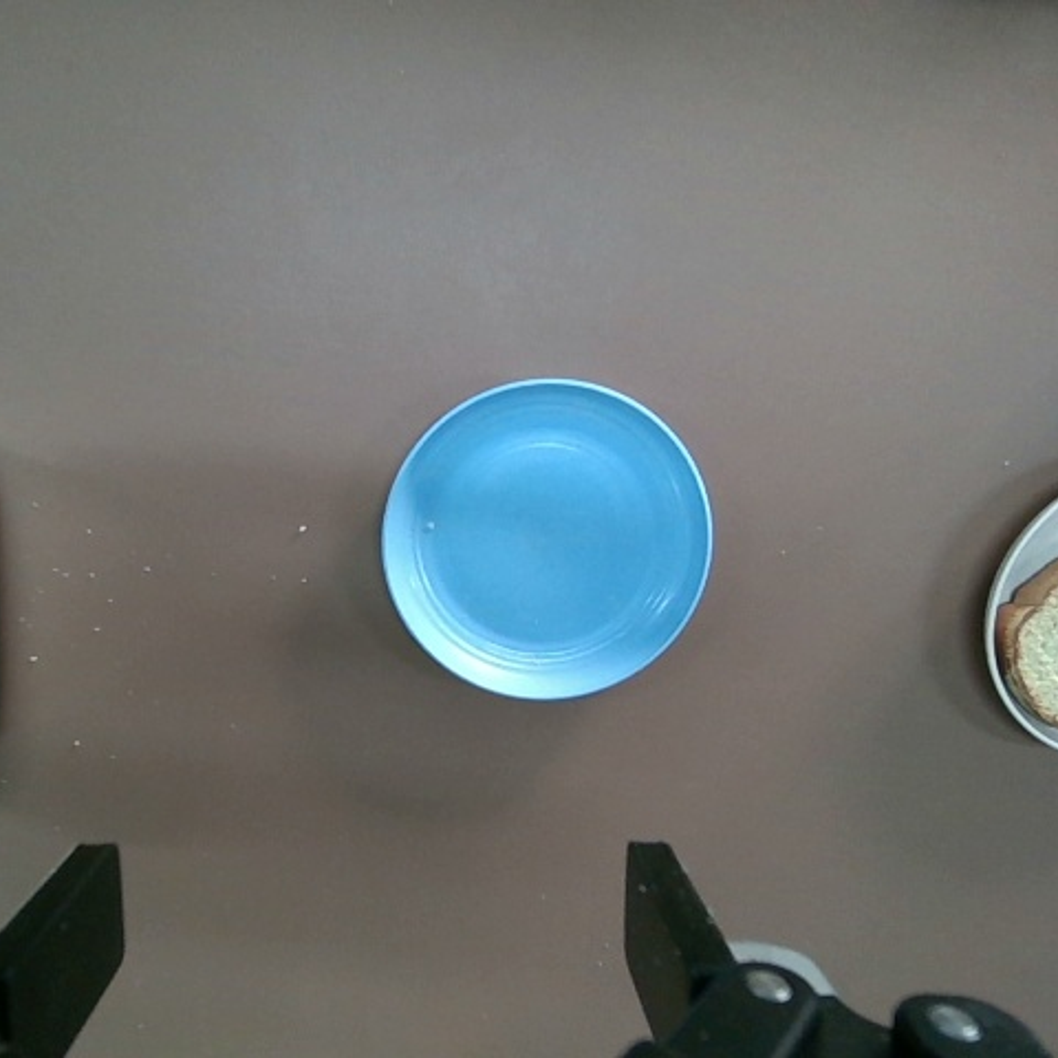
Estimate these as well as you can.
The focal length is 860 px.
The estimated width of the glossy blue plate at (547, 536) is twenty centimetres.
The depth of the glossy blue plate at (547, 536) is fifty-three centimetres.
